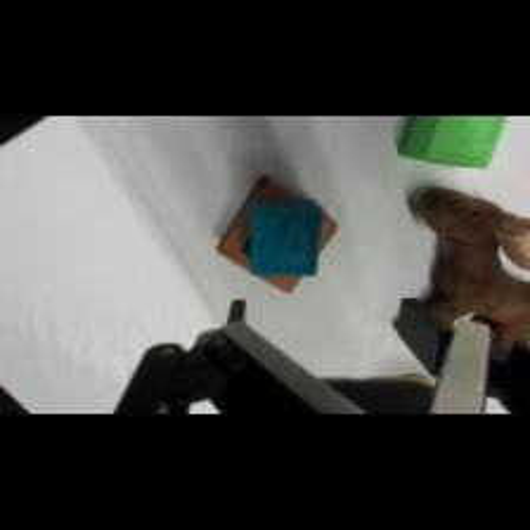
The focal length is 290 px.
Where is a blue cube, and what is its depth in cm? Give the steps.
Position in the image: (285, 235)
Endpoints: (251, 237), (320, 237)
Size in pixels = 320 - 251 = 69 px
Actual size: about 5.4 cm
Depth = focal length * actual size / size in pixels = 290 * 5.4 / 69 = 22.7 cm
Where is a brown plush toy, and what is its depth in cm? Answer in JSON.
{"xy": [476, 282], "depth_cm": 28.3}
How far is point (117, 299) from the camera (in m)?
0.34
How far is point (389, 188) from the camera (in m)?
0.30
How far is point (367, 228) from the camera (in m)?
0.32
